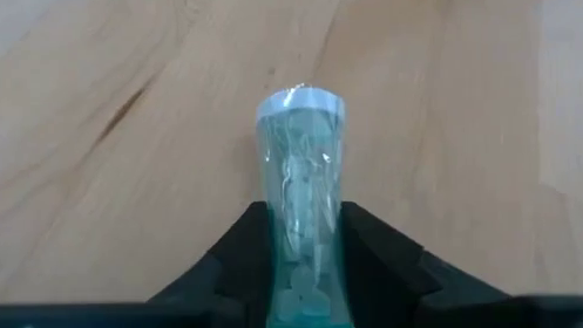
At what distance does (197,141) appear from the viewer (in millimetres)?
123

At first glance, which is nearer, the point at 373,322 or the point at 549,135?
the point at 373,322

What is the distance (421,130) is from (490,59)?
0.059 meters

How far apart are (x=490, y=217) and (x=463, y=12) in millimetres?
102

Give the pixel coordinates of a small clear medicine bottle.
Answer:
[299,211]

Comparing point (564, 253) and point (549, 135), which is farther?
point (549, 135)

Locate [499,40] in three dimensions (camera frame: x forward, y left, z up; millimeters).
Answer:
(178, -96, 57)

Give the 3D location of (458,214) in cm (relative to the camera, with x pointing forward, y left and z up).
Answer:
(13.3, -5.7, -1.7)

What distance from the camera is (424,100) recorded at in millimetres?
152

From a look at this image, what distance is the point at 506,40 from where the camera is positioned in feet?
0.588

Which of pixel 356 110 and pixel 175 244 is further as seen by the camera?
pixel 356 110

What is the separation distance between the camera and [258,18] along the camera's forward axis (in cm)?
15.1

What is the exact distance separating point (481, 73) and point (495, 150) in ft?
0.124

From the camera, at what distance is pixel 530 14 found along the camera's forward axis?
0.629ft

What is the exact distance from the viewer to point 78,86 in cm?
12.1

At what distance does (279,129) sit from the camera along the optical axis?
105 millimetres

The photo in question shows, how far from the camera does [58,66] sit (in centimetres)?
12.3

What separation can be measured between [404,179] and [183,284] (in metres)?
0.093
